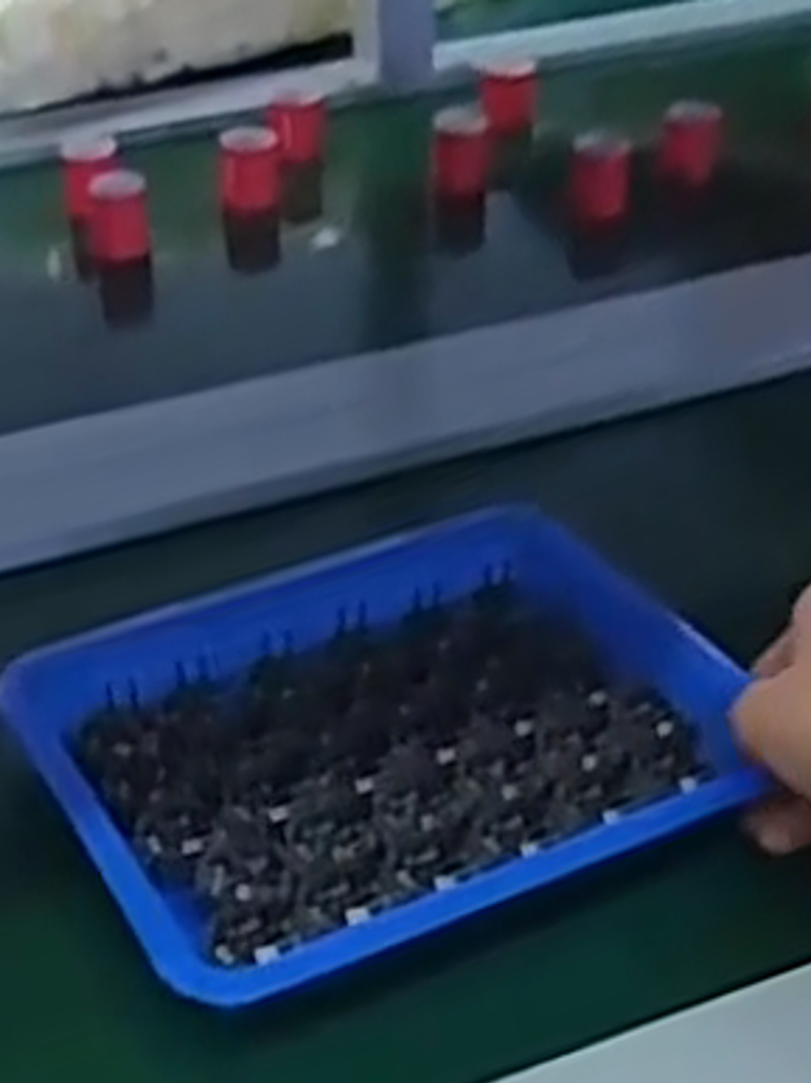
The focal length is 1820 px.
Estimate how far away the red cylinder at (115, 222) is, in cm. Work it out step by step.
Opposite edges: (114, 169), (122, 263)
Real span ≈ 4.8 cm
Span in the image = √((122 - 114)² + (263 - 169)²) = 94 px
Depth = focal length × real span / span in the image = 1820 × 4.8 / 94 = 92.9 cm
